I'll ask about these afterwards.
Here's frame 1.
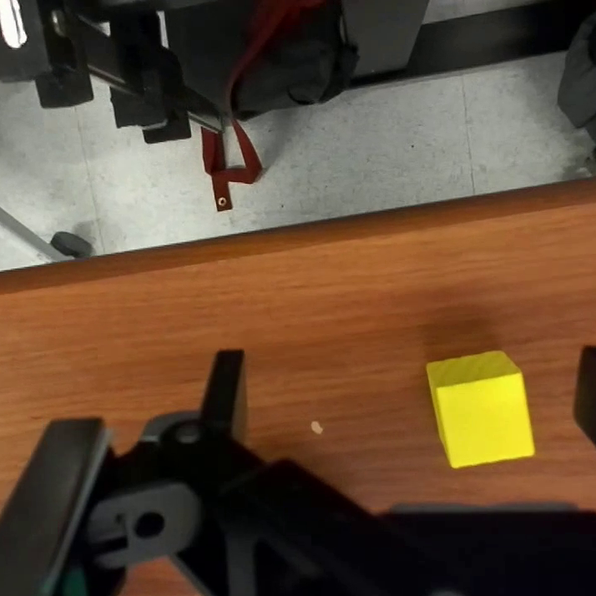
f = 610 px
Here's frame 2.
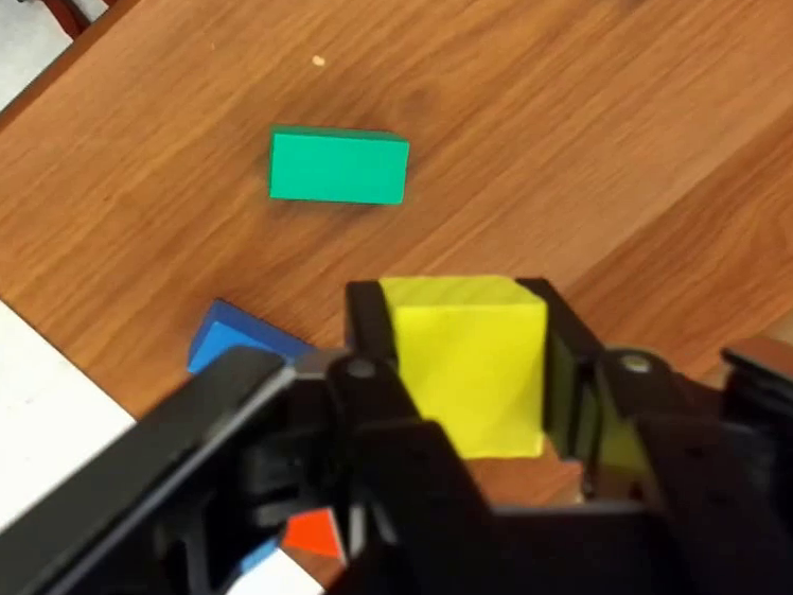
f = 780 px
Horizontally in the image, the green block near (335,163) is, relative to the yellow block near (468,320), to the left.
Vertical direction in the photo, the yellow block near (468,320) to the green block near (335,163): up.
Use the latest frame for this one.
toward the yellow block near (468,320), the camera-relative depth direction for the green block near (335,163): closer
